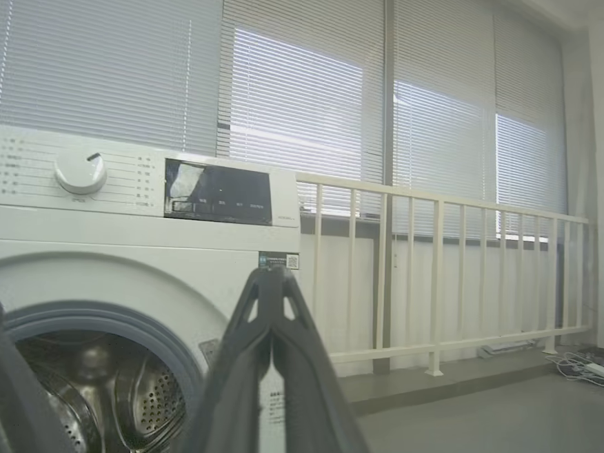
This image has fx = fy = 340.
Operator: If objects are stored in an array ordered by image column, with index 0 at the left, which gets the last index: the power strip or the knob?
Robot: The power strip
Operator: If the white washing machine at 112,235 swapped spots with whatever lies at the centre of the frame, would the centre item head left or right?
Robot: Left
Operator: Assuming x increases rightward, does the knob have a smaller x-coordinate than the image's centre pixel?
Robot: Yes
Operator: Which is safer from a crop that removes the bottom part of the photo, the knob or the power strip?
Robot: The knob
